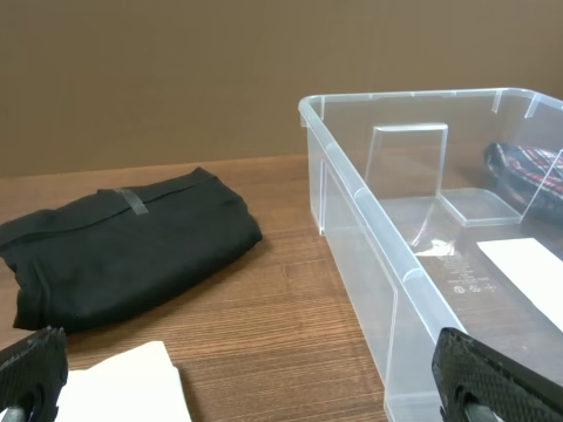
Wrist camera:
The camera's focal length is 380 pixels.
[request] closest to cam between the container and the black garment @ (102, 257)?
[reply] Of the container and the black garment @ (102, 257), nearest the camera position is the black garment.
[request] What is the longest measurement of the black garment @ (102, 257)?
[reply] The longest side of the black garment @ (102, 257) is approximately 8.7 in.
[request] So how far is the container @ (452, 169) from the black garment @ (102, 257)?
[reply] The container @ (452, 169) and the black garment @ (102, 257) sit about 16.9 in from each other.
